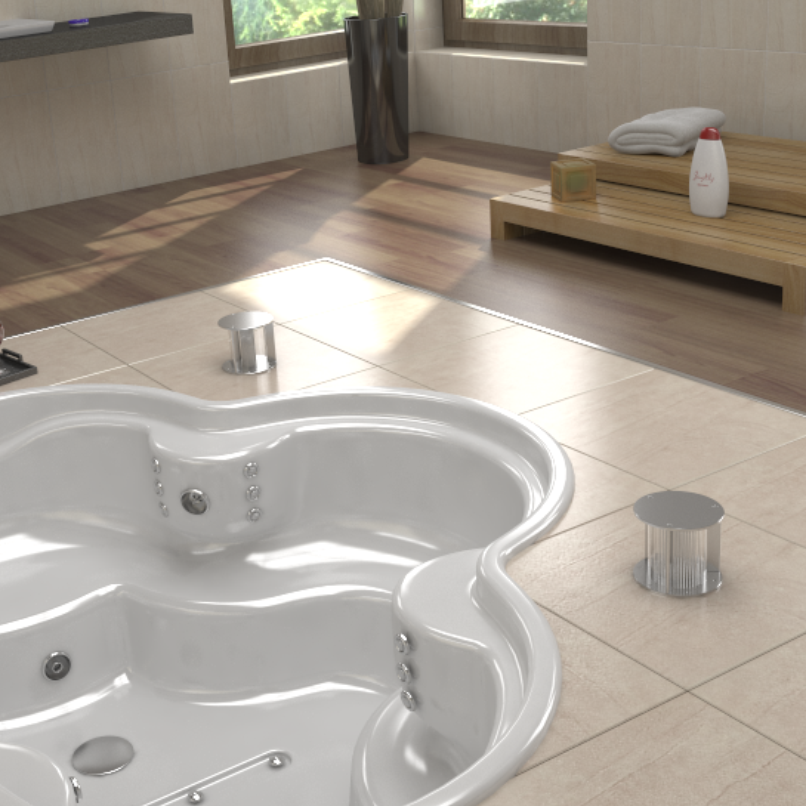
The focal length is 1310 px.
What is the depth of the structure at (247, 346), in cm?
356.3
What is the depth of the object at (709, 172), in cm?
403.8
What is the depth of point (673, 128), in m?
4.668
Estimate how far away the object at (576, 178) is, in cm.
445.0
